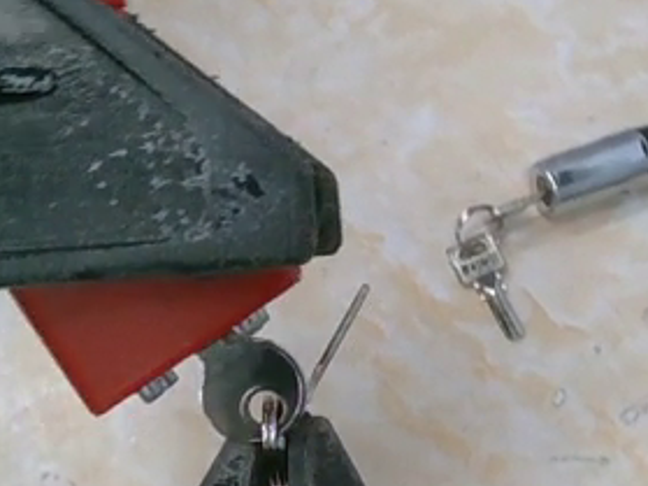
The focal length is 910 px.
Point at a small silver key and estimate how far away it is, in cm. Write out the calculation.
Location: (477, 256)
Opposite edges: (467, 236), (508, 338)
Span in the image = sqrt((508 - 467)^2 + (338 - 236)^2) = 110 px
True span ≈ 4.0 cm
Distance from the camera = focal length * true span / span in the image = 910 * 4.0 / 110 = 33.1 cm
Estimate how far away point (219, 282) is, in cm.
11.7
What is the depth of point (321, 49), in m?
0.37
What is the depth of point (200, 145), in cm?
10.6
